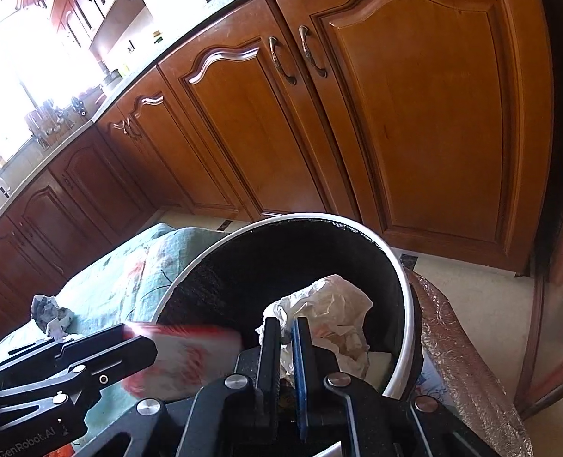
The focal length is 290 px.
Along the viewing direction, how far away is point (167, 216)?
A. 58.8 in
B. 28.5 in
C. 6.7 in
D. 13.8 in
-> A.
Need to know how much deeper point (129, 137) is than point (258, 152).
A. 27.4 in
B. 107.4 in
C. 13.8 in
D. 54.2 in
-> C.
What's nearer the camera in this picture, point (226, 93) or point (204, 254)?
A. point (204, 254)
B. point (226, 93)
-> A.
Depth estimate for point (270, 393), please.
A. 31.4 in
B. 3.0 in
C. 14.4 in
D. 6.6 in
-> B.
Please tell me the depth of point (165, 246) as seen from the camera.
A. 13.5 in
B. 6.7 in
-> A.
